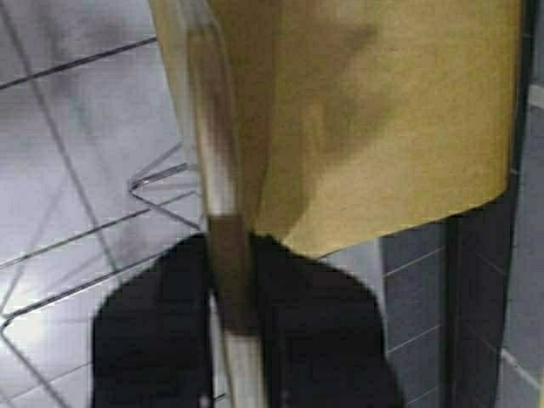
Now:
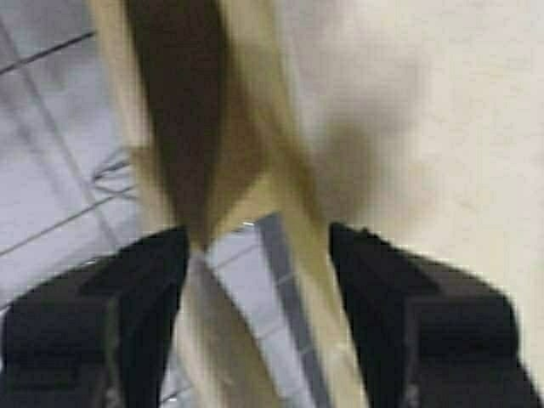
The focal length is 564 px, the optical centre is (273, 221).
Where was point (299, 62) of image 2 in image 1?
out of view
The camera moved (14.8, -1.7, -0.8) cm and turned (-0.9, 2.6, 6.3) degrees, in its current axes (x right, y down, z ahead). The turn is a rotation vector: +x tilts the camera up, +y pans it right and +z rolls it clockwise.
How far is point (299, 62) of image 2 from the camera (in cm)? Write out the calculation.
Match in image 1: out of view, so can't triangulate
Estimated depth ≈ 32.3 cm
